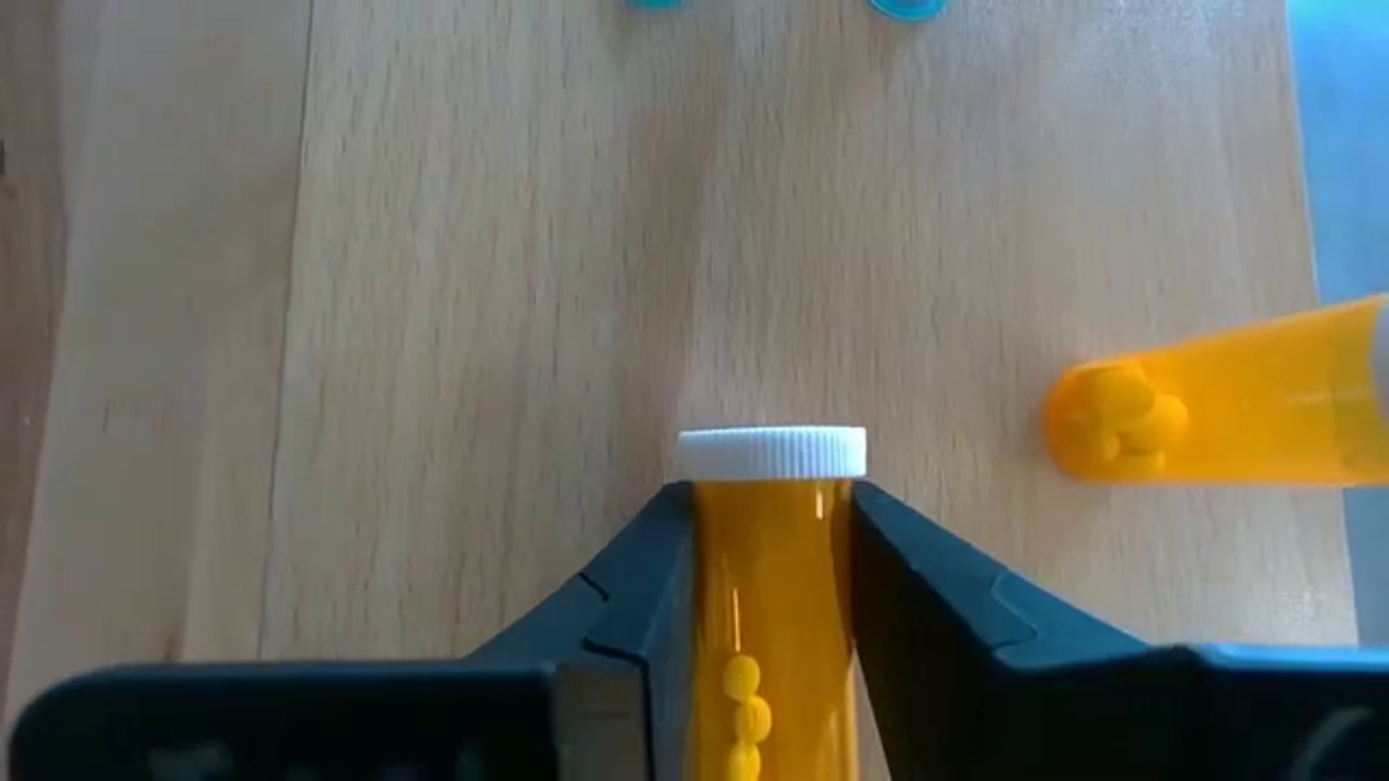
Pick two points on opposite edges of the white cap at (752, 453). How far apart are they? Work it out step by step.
Real span ≈ 2.5 cm
Edges: (675, 455), (864, 451)
Span in pixels = √((864 - 675)² + (455 - 451)²) = 189 px
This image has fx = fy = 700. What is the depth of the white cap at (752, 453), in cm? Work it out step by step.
Distance = focal length · real span / span in pixels = 700 · 2.5 / 189 = 9.3 cm
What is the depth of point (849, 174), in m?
0.117
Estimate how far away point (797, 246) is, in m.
0.113
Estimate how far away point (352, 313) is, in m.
0.102
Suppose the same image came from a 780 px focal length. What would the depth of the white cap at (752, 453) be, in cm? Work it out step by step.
Distance = focal length · real span / span in pixels = 780 · 2.5 / 189 = 10.3 cm
